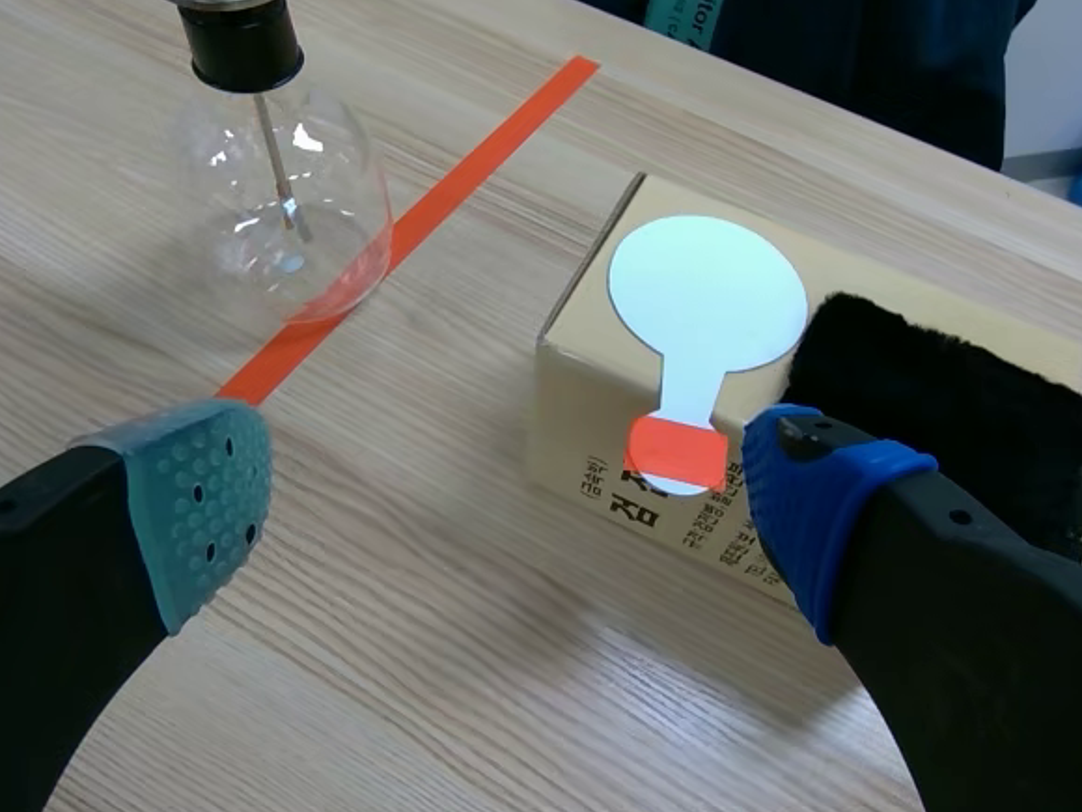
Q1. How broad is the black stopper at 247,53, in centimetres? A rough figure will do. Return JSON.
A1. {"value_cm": 4}

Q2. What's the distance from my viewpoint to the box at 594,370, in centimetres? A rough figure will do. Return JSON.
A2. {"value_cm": 24}

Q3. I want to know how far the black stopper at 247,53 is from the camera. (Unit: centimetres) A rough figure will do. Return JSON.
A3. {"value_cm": 26}

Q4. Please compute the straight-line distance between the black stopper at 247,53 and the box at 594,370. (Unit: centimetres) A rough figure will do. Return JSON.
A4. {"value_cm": 17}

